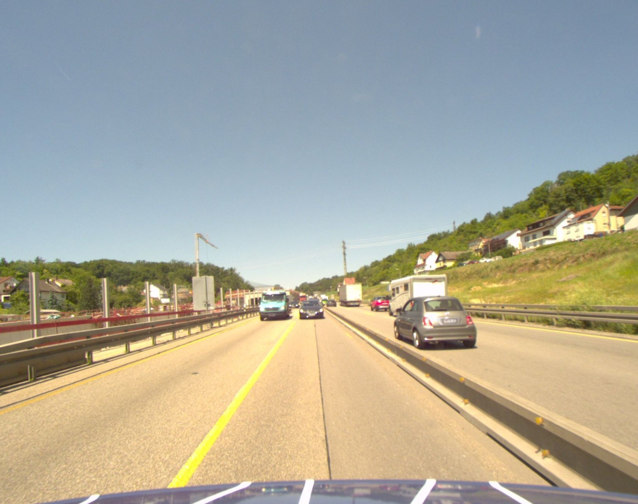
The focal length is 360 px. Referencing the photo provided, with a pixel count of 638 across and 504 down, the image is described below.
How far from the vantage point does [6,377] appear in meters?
6.26

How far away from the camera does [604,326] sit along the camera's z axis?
12565 mm

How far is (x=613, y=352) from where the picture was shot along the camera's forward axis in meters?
8.96

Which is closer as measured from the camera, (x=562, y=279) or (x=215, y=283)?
(x=215, y=283)

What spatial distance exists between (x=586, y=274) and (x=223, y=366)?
4522 cm

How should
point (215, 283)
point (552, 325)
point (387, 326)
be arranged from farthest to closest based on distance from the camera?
point (215, 283) → point (387, 326) → point (552, 325)

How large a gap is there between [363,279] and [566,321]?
45990 mm

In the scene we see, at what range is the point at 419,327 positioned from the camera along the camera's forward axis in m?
9.31

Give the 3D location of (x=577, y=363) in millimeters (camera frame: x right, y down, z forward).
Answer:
(5701, 2482, 7818)

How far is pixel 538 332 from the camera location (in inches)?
547

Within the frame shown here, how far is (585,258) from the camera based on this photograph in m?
55.1

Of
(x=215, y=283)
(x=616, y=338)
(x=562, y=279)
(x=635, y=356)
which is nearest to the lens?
(x=635, y=356)

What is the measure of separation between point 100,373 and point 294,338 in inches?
297

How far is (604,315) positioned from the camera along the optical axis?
1246 cm

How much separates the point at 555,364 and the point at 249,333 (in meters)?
13.1

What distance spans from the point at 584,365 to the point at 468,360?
2.30m

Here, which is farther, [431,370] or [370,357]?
[370,357]

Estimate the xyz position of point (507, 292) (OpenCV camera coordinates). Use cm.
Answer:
(2227, 496, 4277)

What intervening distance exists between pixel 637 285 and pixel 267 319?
25892 millimetres

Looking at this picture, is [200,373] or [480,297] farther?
[480,297]

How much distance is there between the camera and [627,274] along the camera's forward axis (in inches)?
1294

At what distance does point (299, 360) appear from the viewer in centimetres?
930

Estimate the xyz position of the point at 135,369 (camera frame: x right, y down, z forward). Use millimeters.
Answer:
(-4719, 3013, 8761)
